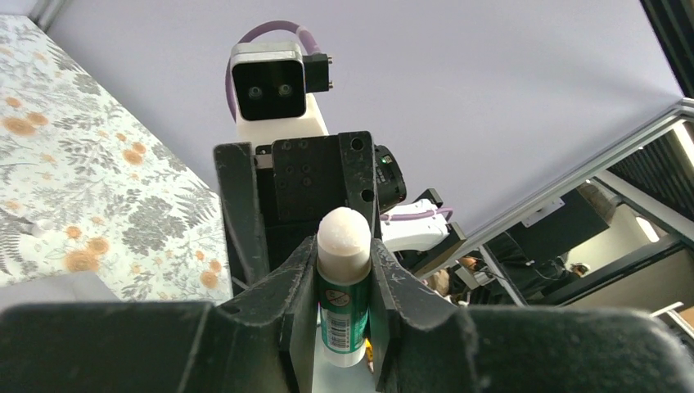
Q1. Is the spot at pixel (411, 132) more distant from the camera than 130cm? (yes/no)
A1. no

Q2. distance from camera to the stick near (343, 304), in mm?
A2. The depth of the stick near (343, 304) is 122mm.

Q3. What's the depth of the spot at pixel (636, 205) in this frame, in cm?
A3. The estimated depth of the spot at pixel (636, 205) from the camera is 409.8cm.

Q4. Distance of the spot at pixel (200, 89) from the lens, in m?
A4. The spot at pixel (200, 89) appears at a camera distance of 0.809m.

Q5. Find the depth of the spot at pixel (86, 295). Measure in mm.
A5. Measured from the camera, the spot at pixel (86, 295) is 498mm away.

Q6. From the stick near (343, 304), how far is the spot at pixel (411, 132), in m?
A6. The segment joining the stick near (343, 304) and the spot at pixel (411, 132) has a length of 0.729m.

